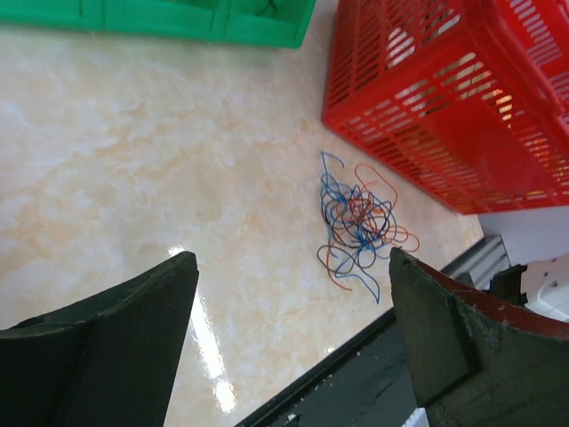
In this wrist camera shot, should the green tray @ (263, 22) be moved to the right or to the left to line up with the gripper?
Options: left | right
right
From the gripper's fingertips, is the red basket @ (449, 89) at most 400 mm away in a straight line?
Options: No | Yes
Yes
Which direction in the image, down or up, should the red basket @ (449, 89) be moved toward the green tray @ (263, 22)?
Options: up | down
up
